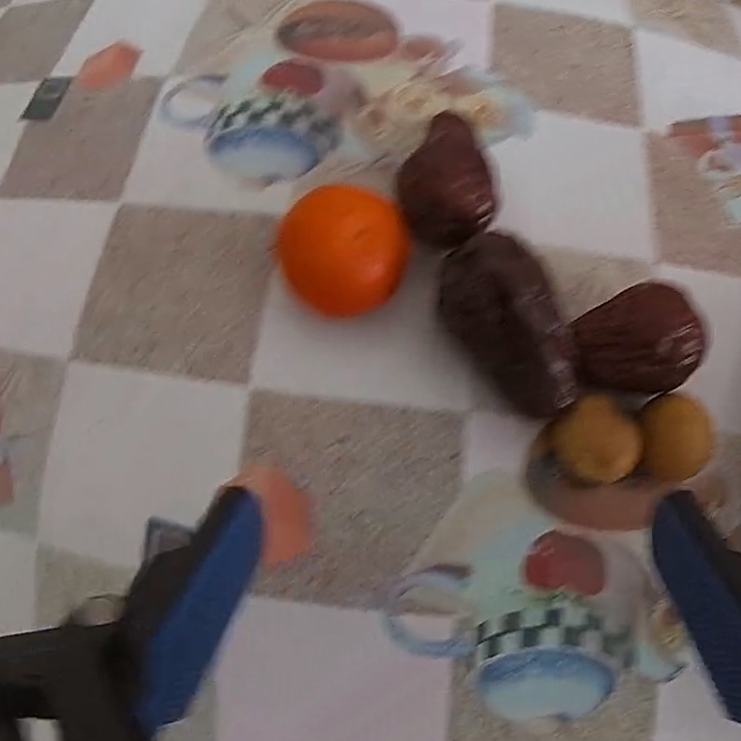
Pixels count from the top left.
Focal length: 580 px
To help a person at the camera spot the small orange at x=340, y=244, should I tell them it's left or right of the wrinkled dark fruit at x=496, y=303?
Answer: left
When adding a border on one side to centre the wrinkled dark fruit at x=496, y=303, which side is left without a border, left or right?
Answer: left
